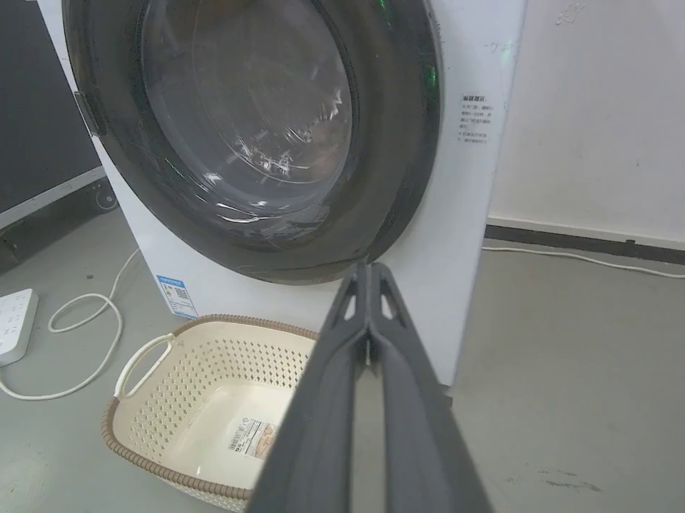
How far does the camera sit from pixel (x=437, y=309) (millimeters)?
502 millimeters.
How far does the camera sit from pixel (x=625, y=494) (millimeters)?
462 millimeters.
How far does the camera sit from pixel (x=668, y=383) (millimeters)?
588 millimeters.
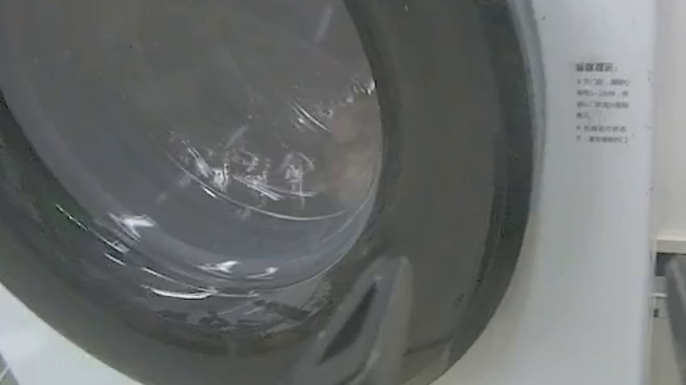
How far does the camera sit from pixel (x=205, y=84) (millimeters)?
505 millimeters.
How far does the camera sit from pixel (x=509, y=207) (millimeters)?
330 millimeters.
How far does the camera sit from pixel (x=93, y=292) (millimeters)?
560 millimeters.
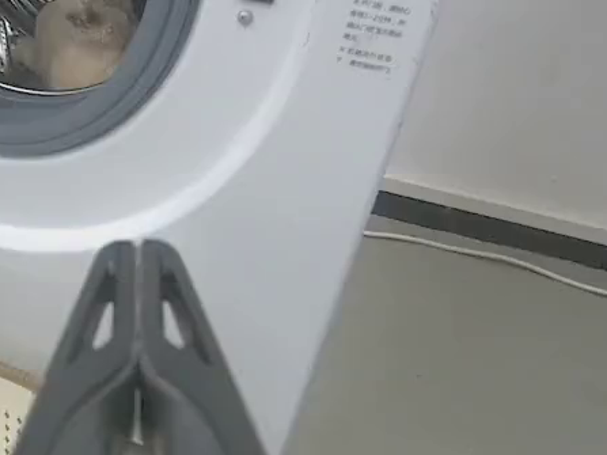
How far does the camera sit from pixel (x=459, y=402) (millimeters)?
832 millimeters.
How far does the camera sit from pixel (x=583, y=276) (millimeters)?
1067 millimeters.
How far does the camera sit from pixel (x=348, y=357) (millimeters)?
845 millimeters.
